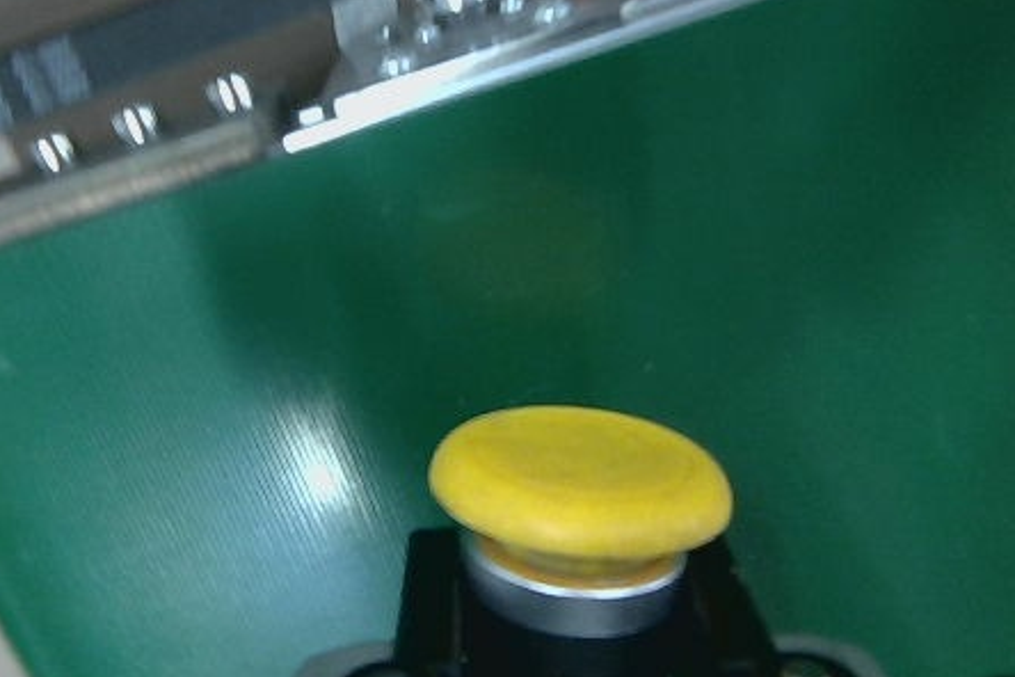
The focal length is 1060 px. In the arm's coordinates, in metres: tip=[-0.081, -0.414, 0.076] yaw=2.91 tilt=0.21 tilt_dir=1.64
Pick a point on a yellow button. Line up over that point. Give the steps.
Yellow button: pixel (577, 488)
Where the gripper would land: (546, 518)
Gap right in the image ≈ 0.001 m
Gap up in the image ≈ 0.028 m
Image right, in the arm's axes = (cos(yaw), sin(yaw)) = (cos(2.91), sin(2.91)) = (-0.973, 0.230)
Image up, in the arm's axes = (-sin(yaw), cos(yaw)) = (-0.230, -0.973)
Move = gap right × image right + gap up × image up = 0.001 × (-0.973, 0.230) + 0.028 × (-0.230, -0.973) = (-0.007, -0.027) m
Goal = tip + move = (-0.081, -0.414) + (-0.007, -0.027) = (-0.088, -0.441) m
Distance to move = √((-0.007)² + (-0.027)²) = 0.028 m
Lined up before the move (within 0.02 m)? 0.028 ≥ 0.02, so no
